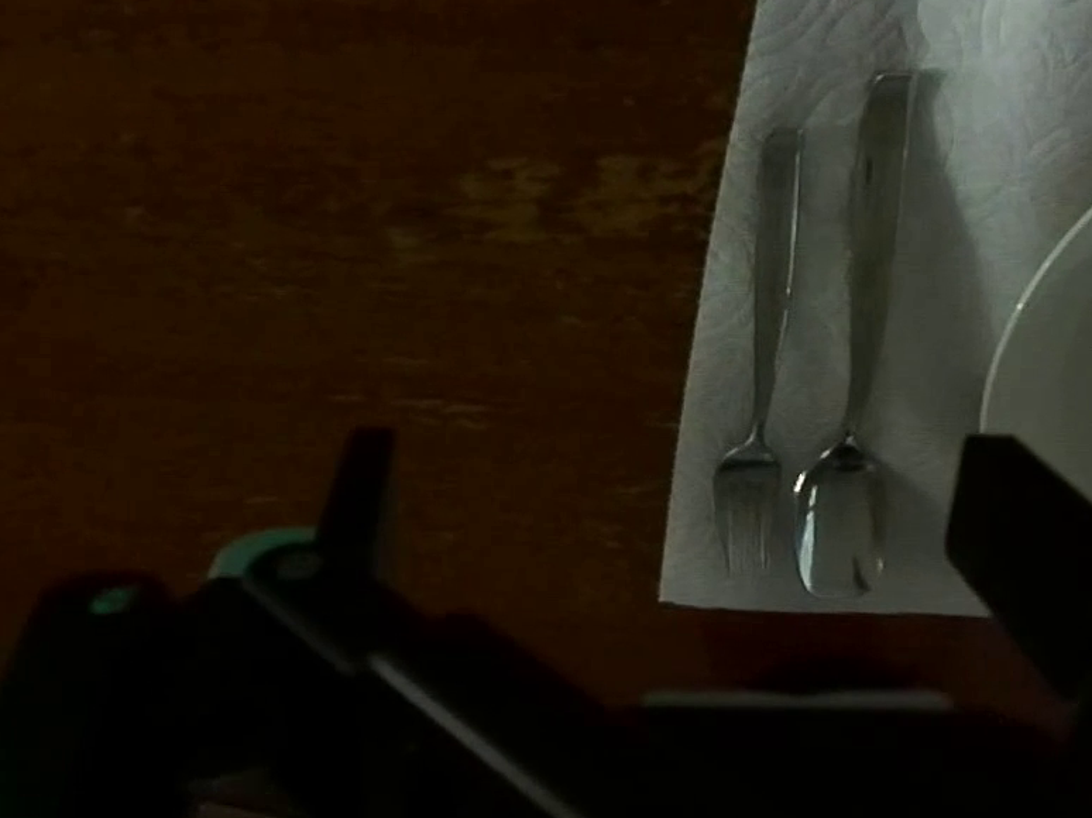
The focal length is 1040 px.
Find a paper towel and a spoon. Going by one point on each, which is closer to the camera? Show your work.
Paper towel: pixel (1085, 45), depth ≈ 30.7 cm
Spoon: pixel (841, 485), depth ≈ 39.7 cm
Compare the depths: 30.7 < 39.7
Closer: paper towel
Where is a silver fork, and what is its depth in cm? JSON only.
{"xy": [747, 478], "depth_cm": 41.1}
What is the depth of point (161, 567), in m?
0.444
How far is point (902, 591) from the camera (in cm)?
43.8
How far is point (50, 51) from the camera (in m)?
0.343
